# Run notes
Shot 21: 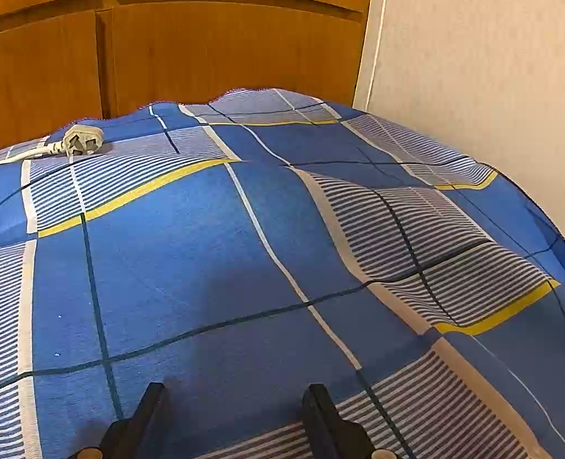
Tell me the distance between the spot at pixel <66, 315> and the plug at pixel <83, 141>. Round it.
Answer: ~0.19m.
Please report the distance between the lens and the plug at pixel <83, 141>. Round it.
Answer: ~0.26m.
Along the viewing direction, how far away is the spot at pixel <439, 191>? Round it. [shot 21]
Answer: ~0.31m.
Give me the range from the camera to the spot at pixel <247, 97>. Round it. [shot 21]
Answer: ~0.44m.
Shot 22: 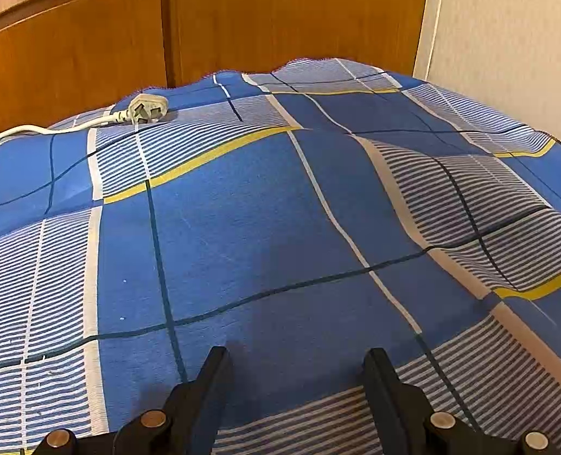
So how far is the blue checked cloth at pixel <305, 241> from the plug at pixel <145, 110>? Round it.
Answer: ~0.21m.
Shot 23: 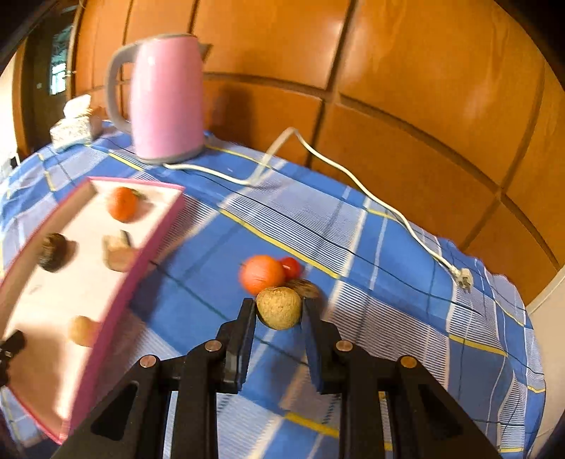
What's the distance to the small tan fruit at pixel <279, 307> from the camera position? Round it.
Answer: ~0.12m.
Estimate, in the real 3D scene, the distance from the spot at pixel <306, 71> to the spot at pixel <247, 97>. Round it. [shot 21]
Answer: ~0.13m.
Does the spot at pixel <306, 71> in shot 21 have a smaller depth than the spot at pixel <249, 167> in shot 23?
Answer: No.
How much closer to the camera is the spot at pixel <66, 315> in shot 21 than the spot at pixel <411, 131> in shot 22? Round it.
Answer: 0.16m.
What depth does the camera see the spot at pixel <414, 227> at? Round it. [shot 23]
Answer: ~0.36m.
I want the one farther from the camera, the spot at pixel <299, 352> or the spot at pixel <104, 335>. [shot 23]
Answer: The spot at pixel <299, 352>.
